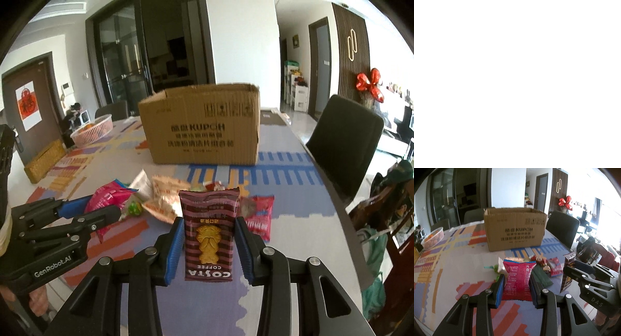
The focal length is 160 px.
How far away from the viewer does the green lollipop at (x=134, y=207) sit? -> 237 millimeters
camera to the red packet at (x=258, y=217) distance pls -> 207 millimeters
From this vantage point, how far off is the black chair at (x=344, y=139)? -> 486 millimeters
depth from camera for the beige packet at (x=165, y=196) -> 221 millimeters
